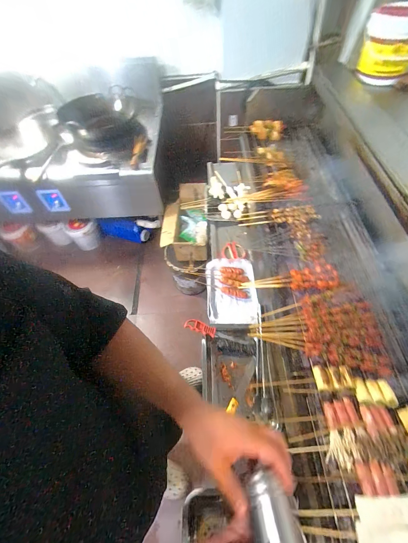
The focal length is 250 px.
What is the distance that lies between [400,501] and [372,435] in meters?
0.10

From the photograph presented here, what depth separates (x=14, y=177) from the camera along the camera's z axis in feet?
4.73

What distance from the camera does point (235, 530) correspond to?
0.35 meters

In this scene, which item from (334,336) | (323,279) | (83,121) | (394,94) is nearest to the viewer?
(334,336)

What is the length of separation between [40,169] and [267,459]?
1699mm

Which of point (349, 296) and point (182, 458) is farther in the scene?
point (182, 458)

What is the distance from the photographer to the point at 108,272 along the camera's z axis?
84.23 inches

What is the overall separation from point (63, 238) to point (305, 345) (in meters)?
2.00

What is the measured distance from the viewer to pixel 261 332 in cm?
62.1

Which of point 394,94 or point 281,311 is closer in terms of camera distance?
point 281,311

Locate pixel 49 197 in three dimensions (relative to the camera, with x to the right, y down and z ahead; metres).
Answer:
(-0.967, -0.461, 1.535)

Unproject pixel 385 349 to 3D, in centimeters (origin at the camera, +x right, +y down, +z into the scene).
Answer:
(41.7, 18.1, 56.7)

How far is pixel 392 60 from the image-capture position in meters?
0.91

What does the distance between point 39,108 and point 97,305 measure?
197.6 cm

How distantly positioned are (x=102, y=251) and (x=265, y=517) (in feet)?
6.70

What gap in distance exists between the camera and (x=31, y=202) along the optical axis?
1.59m

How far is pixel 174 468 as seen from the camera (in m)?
1.18

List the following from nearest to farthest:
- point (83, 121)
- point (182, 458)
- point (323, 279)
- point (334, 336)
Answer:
point (334, 336) → point (323, 279) → point (182, 458) → point (83, 121)

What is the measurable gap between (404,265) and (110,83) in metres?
1.87

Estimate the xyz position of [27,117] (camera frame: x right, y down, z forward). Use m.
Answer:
(-1.219, -1.070, 1.703)

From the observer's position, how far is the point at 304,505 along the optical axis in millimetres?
429

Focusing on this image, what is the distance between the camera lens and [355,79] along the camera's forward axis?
1054mm
